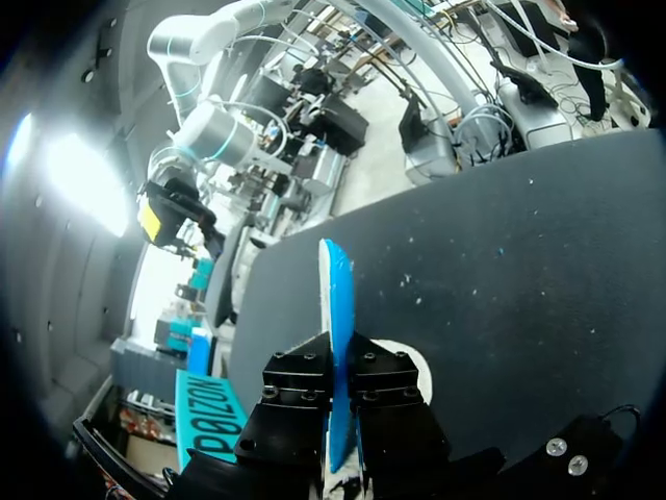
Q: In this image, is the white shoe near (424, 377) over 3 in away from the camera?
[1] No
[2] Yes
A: 2
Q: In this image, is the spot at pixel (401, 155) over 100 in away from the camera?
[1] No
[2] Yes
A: 1
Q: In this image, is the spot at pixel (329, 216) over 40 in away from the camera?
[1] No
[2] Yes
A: 2
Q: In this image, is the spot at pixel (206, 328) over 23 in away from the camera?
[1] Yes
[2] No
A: 1
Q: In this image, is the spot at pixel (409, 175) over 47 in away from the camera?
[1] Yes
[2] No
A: 2
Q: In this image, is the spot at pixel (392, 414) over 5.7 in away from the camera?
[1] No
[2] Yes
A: 1
